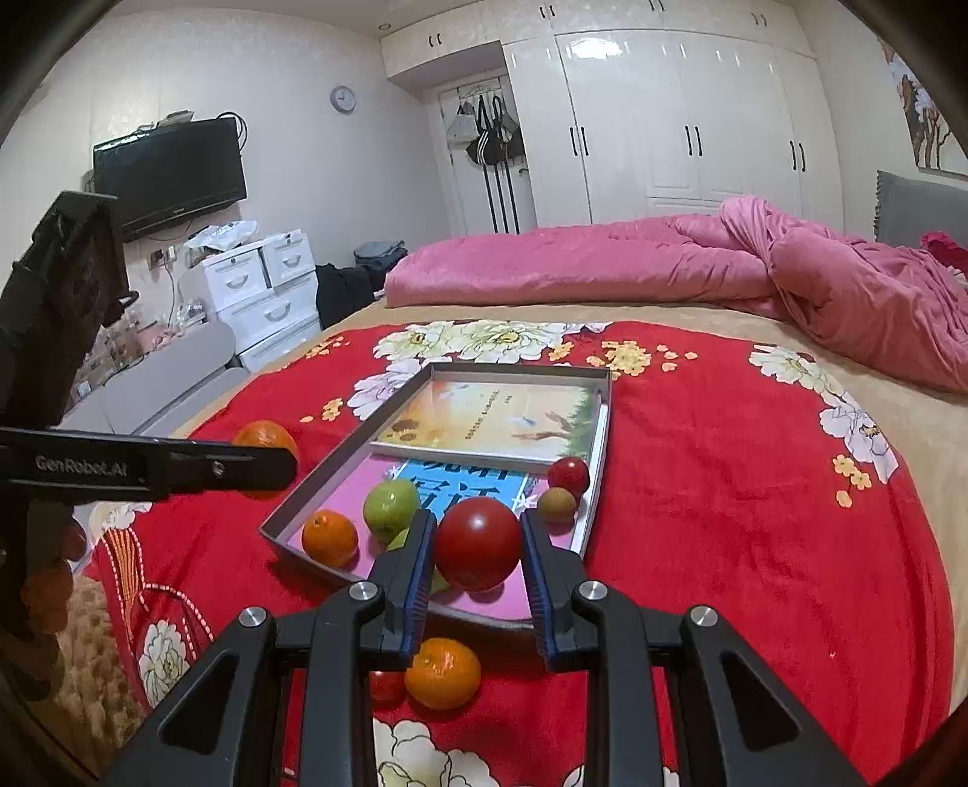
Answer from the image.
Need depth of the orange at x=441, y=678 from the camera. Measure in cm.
About 15.3 centimeters from the camera.
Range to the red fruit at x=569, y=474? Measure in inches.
About 10.3 inches.
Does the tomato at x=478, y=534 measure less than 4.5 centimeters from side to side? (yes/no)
yes
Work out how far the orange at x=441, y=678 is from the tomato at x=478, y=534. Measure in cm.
approx 10.8 centimeters
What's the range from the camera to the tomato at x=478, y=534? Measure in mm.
Around 104 millimeters.
